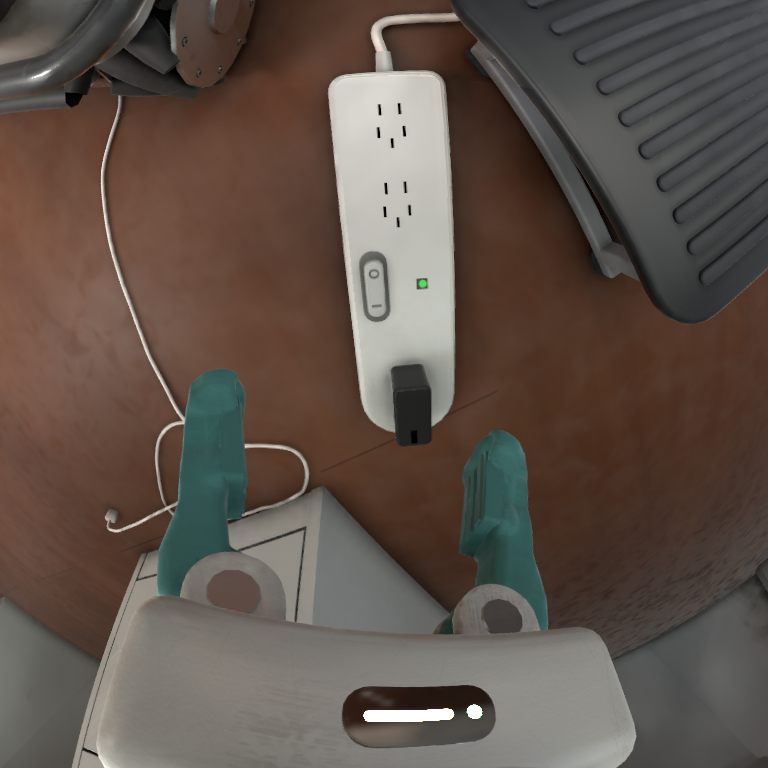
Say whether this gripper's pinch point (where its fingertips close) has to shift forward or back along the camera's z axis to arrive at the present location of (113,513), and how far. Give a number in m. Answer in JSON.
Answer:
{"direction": "forward", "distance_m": 0.286}

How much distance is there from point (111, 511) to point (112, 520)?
14 millimetres

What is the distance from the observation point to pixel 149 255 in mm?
267

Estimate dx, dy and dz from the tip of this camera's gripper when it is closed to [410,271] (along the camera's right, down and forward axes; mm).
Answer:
(25, -92, 141)

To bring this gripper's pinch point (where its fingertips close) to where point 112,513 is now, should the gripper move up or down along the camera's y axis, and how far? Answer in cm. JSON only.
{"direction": "down", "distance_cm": 15.5}

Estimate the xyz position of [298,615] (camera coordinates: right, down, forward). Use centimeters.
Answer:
(-6.8, 18.4, 27.0)

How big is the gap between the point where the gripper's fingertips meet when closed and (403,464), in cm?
27.3

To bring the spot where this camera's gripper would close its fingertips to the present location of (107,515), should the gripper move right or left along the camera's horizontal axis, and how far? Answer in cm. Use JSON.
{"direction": "left", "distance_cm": 35.1}

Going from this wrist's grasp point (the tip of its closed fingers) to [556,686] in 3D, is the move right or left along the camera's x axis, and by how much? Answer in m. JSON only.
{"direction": "right", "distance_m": 0.031}

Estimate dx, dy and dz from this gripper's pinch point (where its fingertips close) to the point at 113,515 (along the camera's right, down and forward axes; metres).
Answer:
(-0.344, 0.156, 0.283)

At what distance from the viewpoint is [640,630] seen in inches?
30.48

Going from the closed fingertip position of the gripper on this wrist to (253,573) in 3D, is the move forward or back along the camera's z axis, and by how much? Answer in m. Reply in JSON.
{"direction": "back", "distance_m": 0.062}

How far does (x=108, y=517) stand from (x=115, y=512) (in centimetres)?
1.3

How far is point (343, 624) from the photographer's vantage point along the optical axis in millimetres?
294

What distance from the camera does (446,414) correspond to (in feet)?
1.173

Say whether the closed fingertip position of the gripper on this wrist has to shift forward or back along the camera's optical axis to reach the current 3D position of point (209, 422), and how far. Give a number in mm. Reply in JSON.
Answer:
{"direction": "back", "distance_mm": 31}

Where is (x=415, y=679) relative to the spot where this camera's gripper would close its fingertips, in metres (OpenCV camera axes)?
(0.011, 0.022, -0.084)

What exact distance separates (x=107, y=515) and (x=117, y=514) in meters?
0.014

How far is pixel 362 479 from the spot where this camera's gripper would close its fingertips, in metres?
0.284

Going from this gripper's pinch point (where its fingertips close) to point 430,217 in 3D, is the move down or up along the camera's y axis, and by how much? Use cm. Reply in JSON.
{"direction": "up", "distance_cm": 12.5}
